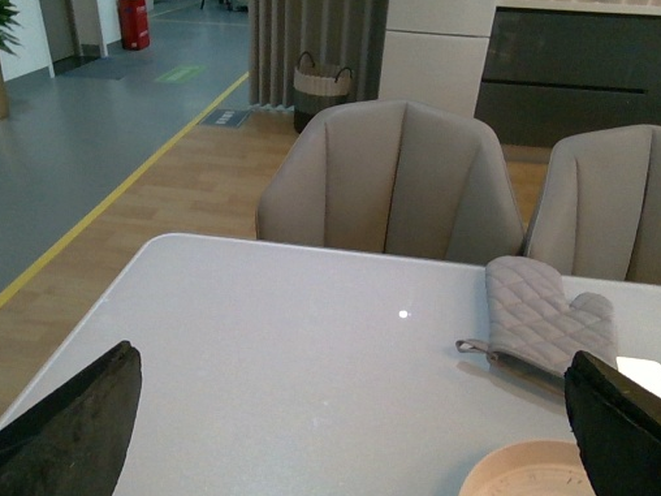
the spot at x=311, y=391 camera range (m)	0.56
measured depth of the spot at x=437, y=362 (m)	0.60
sensor-to-spot at x=479, y=408 distance (m)	0.54
